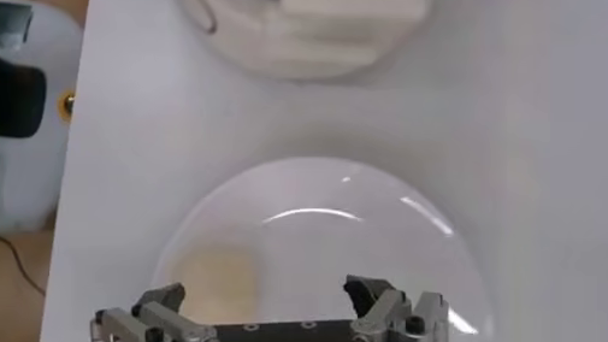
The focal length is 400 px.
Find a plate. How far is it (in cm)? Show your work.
Location: (387, 220)
Edges: (177, 230), (475, 266)
Size in pixels = sqrt((475 - 177)^2 + (266 - 230)^2) = 300 px
Actual size ≈ 29.0 cm
Distance from the camera = focal length * actual size / size in pixels = 400 * 29.0 / 300 = 38.7 cm
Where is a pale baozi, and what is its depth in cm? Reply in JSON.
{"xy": [216, 284], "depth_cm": 35.4}
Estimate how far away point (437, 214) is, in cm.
38.8
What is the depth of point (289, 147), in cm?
40.3
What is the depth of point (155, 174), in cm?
38.8
